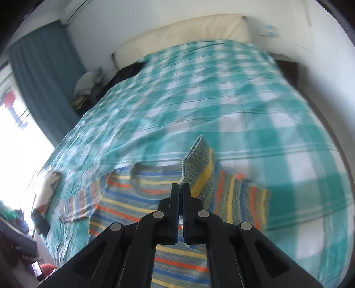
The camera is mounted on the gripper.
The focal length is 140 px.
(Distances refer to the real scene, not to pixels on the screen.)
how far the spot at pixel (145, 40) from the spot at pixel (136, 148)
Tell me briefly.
Around 54.6 inches.
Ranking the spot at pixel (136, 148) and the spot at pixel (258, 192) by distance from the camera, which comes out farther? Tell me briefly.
The spot at pixel (136, 148) is further away.
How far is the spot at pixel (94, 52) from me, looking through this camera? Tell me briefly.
Roughly 54.0 inches.
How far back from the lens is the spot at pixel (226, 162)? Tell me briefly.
Approximately 12.5 inches.
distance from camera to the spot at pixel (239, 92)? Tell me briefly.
Estimated at 20.3 inches.
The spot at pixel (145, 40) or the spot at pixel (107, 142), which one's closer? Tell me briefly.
The spot at pixel (107, 142) is nearer.
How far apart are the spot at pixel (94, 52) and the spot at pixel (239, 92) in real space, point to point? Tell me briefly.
It comes to 86.0 inches.
